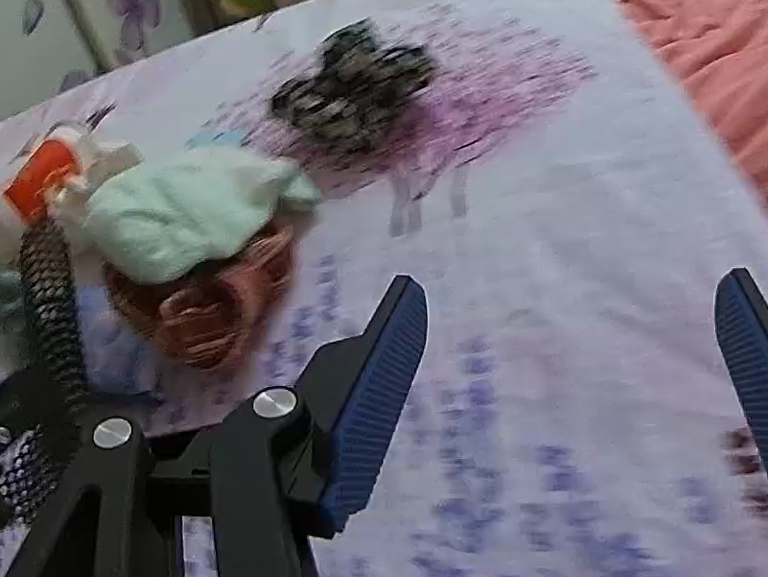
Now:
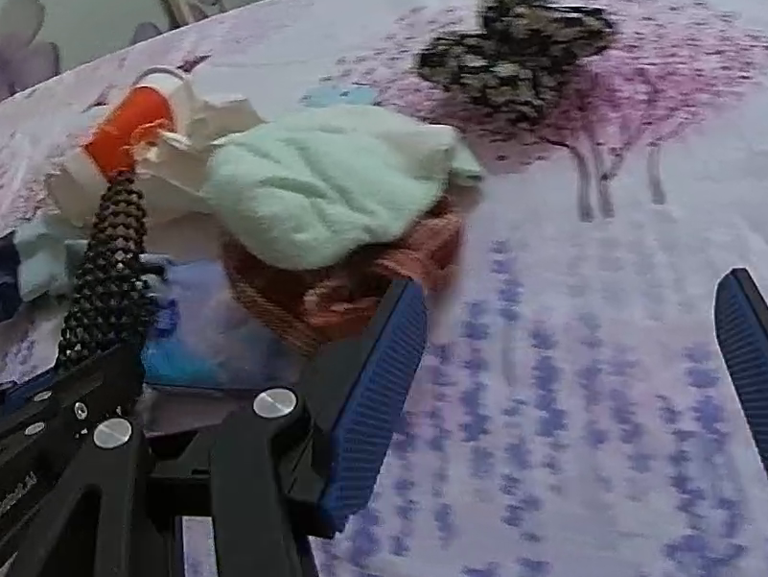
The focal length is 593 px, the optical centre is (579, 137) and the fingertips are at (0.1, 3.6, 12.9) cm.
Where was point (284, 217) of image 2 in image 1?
[141, 241]
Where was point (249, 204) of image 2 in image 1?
[115, 232]
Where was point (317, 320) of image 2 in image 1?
[170, 322]
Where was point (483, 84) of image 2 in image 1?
[314, 123]
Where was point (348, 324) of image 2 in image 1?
[194, 324]
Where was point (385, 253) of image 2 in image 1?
[227, 267]
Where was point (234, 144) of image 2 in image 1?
[111, 184]
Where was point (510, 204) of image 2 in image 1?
[339, 224]
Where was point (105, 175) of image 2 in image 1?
[24, 216]
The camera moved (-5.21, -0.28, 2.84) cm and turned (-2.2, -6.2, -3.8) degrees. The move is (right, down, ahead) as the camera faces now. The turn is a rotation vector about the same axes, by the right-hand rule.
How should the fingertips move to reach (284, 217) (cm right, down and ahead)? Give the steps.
Same point in image 1: (141, 241)
Lens distortion: too large to triangulate
Depth by eye ≈ 14.9 cm
Right of the camera ≈ -8.2 cm
Down from the camera ≈ 2.2 cm
From the fingertips = (right, down, depth) − fingertips = (-8.2, 2.2, 14.9) − (0.1, 3.6, 12.9) = (-8.3, -1.4, 2.0) cm
Is that point where the fingertips would close? no
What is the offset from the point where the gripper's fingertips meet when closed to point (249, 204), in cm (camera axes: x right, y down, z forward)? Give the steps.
Same point in image 1: (115, 232)
Lens distortion: too large to triangulate
Depth by eye ≈ 14.5 cm
Right of the camera ≈ -9.1 cm
Down from the camera ≈ 1.9 cm
From the fingertips = (right, down, depth) − fingertips = (-9.1, 1.9, 14.5) − (0.1, 3.6, 12.9) = (-9.2, -1.7, 1.6) cm
Is that point where the fingertips would close? no
